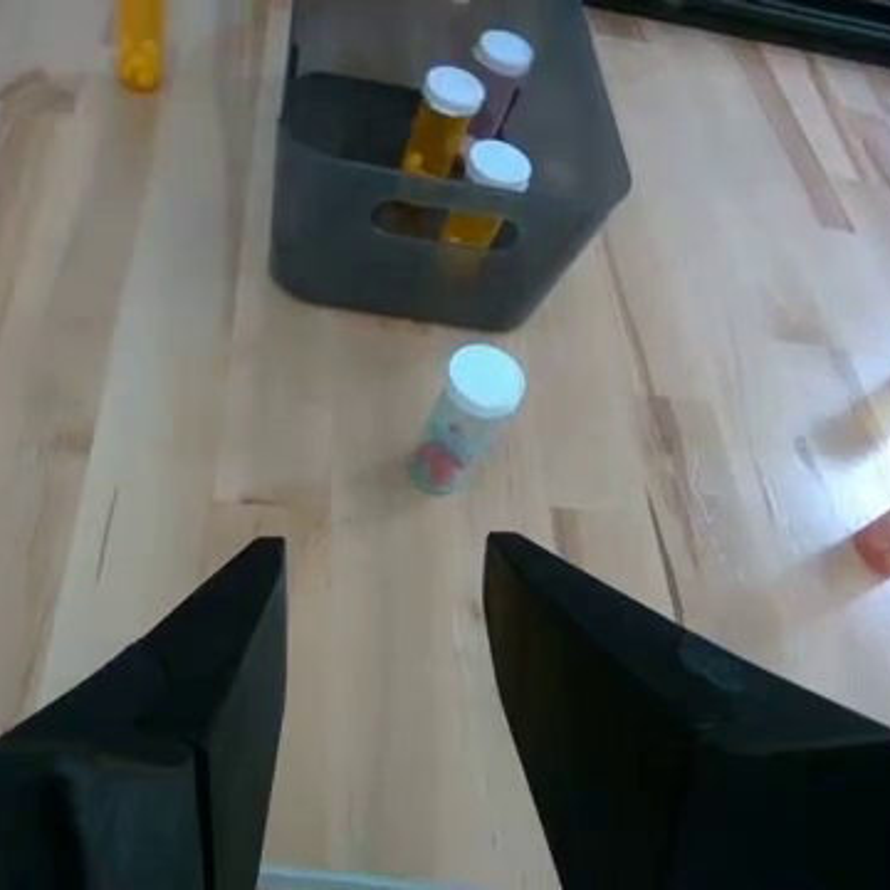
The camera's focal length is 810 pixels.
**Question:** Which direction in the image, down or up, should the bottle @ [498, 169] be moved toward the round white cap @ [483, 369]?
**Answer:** Down.

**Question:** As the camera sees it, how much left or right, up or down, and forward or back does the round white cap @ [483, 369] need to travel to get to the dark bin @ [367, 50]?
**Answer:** Left by 0.030 m, up by 0.192 m, forward by 0.177 m.

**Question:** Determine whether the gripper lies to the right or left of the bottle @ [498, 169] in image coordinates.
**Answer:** Left.

